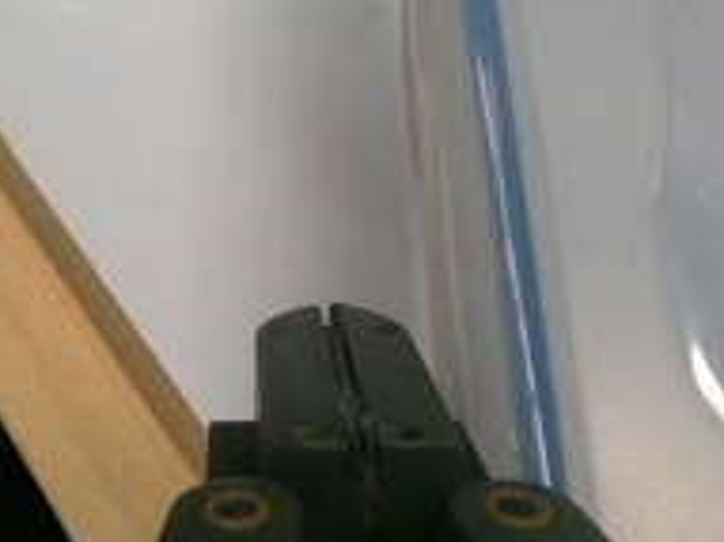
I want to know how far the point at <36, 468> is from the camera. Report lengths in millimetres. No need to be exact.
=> 172 mm
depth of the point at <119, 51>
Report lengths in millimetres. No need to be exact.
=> 201 mm
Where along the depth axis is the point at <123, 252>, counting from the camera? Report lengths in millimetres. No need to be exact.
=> 177 mm
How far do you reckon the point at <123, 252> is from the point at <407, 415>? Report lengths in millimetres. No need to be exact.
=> 110 mm
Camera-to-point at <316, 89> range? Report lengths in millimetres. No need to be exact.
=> 200 mm
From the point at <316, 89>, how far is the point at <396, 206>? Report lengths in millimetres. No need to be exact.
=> 37 mm
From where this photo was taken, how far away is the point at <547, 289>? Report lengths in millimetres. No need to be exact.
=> 176 mm
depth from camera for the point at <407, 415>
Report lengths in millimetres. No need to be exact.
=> 86 mm
